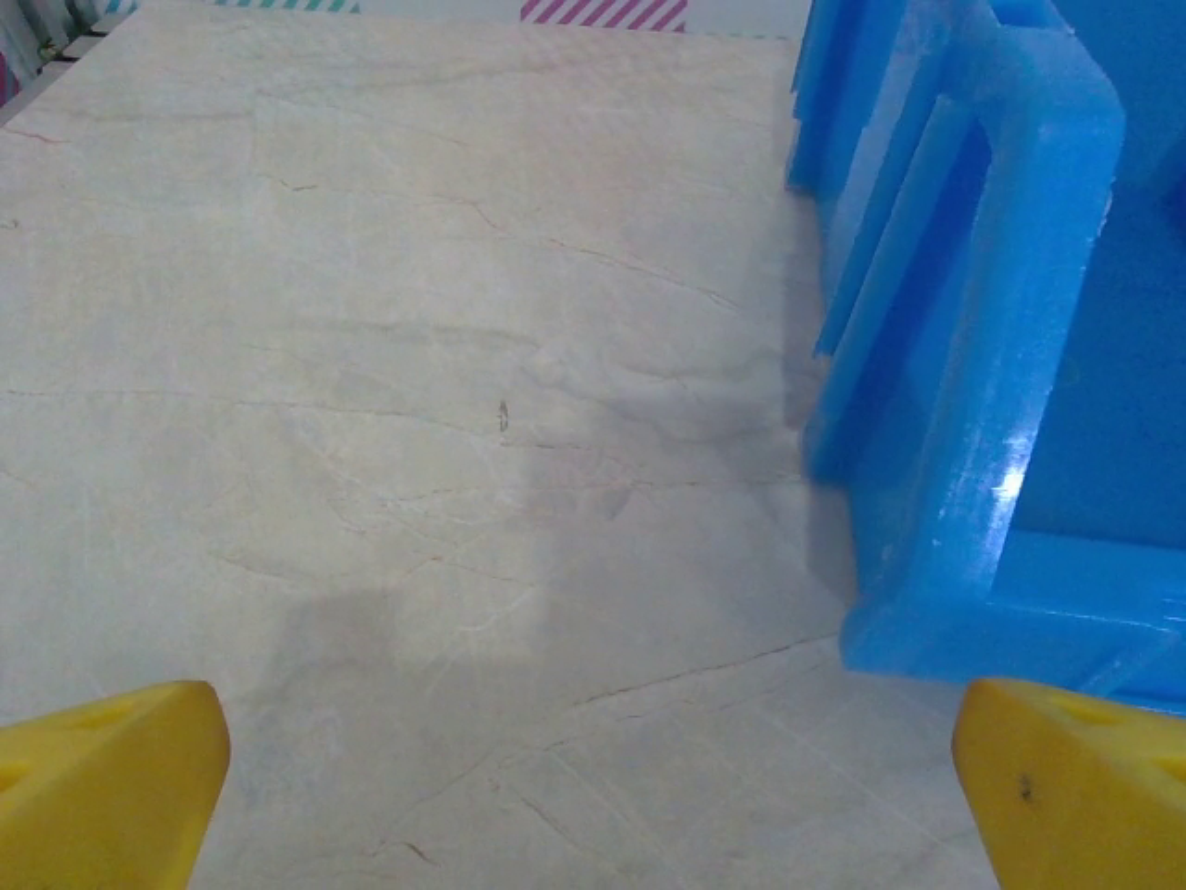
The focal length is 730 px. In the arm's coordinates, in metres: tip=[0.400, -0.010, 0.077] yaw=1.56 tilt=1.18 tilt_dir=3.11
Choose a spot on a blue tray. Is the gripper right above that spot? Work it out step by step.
Blue tray: pixel (964, 427)
Going straight down, the gripper lands at: (572, 837)
Offset right in the image ≈ 0.053 m
Offset up in the image ≈ 0.034 m
Image right, in the arm's axes = (cos(yaw), sin(yaw)) = (cos(1.56), sin(1.56)) = (0.011, 1.000)
Image up, in the arm's axes = (-sin(yaw), cos(yaw)) = (-1.000, 0.011)
Move = offset right × image right + offset up × image up = 0.053 × (0.011, 1.000) + 0.034 × (-1.000, 0.011) = (-0.033, 0.053) m
Goal = tip + move = (0.400, -0.010) + (-0.033, 0.053) = (0.367, 0.043) m
Distance to move = √((-0.033)² + 0.053²) = 0.062 m
Lined up (within 0.02 m)? 0.062 ≥ 0.02, so no
